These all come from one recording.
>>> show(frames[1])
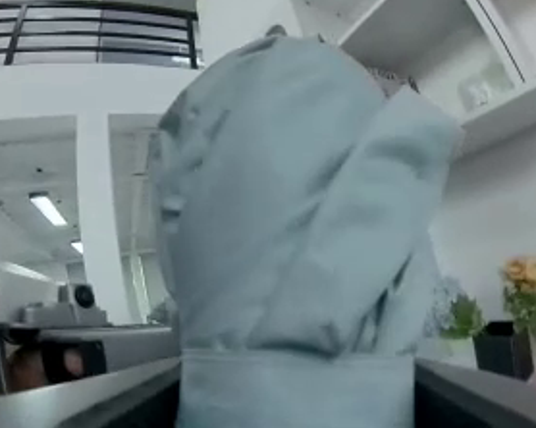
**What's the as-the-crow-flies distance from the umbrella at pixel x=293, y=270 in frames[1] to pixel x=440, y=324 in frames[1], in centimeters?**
49.1 cm.

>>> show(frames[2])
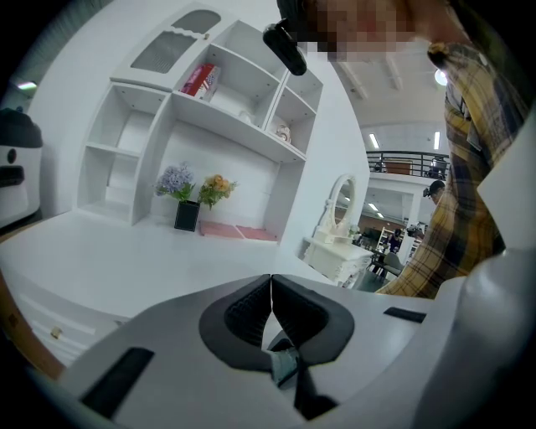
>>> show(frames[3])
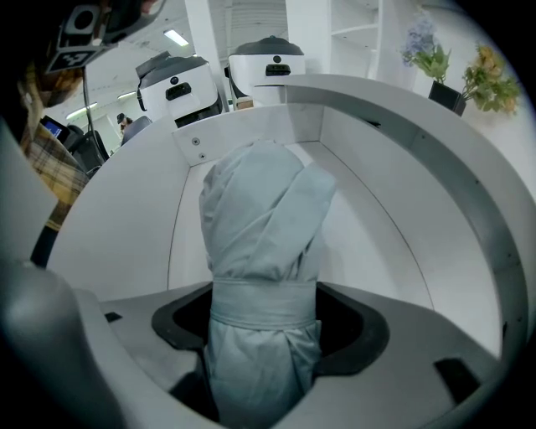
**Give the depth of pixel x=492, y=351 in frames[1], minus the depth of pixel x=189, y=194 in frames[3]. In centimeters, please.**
23.5 cm.

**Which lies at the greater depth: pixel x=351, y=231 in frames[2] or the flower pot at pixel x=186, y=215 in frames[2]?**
Pixel x=351, y=231 in frames[2].

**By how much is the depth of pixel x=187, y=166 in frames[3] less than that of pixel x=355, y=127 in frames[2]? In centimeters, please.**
113.6 cm.

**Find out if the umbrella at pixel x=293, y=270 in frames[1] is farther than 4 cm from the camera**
Yes.

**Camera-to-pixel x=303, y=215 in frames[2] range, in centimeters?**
109.6 cm.

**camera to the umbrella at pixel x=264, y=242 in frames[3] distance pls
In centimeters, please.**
7.3 cm.

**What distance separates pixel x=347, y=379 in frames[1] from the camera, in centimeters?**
6.6 cm.

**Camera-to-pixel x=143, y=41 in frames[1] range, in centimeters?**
230.4 cm.

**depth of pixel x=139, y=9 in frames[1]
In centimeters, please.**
231.1 cm.

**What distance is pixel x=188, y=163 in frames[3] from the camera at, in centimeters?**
21.8 cm.

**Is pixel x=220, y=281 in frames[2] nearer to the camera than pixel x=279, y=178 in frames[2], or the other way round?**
Pixel x=220, y=281 in frames[2].

